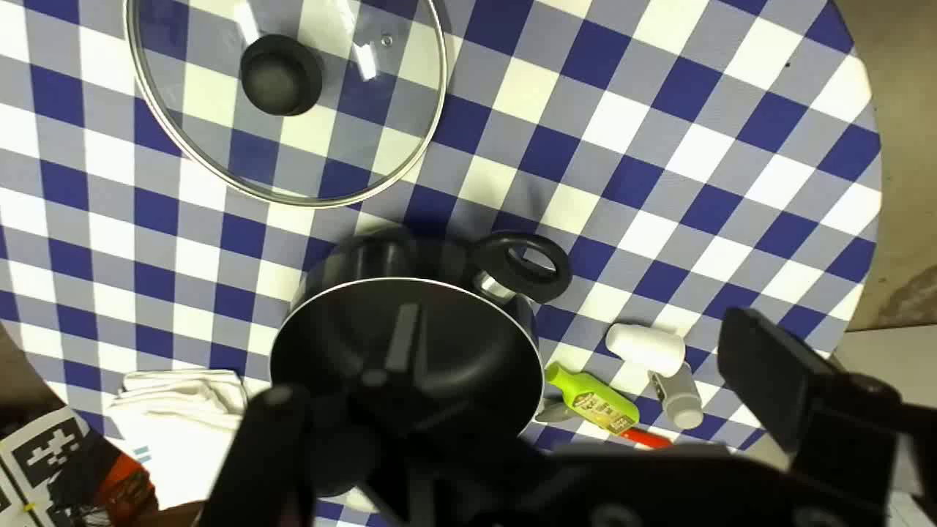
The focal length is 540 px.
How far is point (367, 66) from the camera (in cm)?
41.9
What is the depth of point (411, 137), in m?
0.448
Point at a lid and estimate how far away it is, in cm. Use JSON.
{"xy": [294, 85], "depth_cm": 37.5}
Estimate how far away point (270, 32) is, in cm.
40.8
